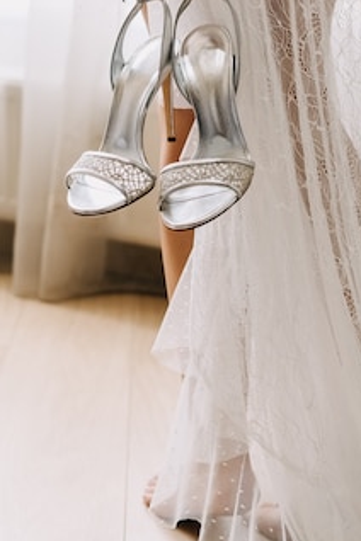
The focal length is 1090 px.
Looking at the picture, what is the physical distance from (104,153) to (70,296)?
1005mm

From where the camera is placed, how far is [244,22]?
101cm

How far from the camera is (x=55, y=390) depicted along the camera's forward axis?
5.28ft

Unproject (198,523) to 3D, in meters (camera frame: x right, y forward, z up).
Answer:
(0.02, 1.25, -0.29)

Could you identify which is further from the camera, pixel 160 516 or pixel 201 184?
pixel 160 516

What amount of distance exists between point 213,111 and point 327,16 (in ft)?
0.47

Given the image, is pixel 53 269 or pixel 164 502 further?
pixel 53 269

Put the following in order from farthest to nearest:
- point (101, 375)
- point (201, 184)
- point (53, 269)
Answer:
point (53, 269)
point (101, 375)
point (201, 184)

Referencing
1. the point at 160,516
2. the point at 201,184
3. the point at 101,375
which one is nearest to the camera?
the point at 201,184

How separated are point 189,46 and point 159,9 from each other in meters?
0.14

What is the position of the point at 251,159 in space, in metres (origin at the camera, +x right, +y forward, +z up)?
(0.06, 0.97, 0.10)

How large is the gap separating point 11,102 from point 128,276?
405 mm

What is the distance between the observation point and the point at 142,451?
1433 millimetres

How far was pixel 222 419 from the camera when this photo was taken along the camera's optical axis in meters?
1.17

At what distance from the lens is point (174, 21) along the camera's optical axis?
41.9 inches

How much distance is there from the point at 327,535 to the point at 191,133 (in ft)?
1.38

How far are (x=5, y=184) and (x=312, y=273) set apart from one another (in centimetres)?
118

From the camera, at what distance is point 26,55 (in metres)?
1.95

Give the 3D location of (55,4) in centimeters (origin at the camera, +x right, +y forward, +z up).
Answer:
(-22, 191, 48)

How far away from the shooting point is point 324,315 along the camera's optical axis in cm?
104

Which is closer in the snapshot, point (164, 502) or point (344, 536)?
point (344, 536)

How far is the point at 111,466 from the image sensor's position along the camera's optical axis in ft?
4.54

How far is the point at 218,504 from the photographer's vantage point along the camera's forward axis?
1223 mm
